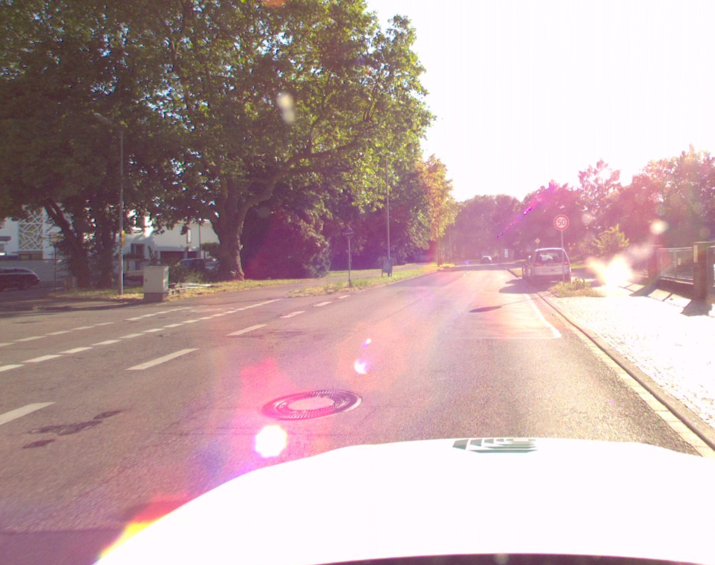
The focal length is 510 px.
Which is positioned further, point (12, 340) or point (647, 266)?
point (647, 266)

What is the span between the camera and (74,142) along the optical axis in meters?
22.3

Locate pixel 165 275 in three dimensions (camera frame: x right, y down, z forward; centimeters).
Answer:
(-688, -33, 2196)

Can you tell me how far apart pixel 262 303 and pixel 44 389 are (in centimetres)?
1082

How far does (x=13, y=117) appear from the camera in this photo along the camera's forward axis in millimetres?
22915

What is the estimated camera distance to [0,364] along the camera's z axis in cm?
933

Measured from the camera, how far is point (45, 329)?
13.4 m

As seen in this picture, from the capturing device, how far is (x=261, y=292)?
2442cm

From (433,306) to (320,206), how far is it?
24636 millimetres

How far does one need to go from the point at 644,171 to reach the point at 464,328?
4767cm

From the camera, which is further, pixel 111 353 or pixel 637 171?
pixel 637 171

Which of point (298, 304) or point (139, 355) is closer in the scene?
point (139, 355)

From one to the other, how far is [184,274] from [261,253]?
7.35 meters

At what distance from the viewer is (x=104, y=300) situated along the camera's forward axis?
73.9ft

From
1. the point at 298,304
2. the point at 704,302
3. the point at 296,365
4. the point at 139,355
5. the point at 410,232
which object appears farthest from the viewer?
the point at 410,232

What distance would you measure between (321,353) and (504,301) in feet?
27.4

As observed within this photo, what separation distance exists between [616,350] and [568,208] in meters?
71.5

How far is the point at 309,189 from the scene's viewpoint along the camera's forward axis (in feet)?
122

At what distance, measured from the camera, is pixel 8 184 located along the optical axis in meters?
22.8

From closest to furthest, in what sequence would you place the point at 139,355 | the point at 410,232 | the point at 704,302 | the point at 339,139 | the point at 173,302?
the point at 139,355, the point at 704,302, the point at 173,302, the point at 339,139, the point at 410,232

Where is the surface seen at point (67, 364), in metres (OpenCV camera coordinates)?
(-4.02, 1.13, 8.88)

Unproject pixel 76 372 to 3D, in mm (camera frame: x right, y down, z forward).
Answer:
(-3617, 1153, 8216)

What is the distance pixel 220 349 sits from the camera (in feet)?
29.7
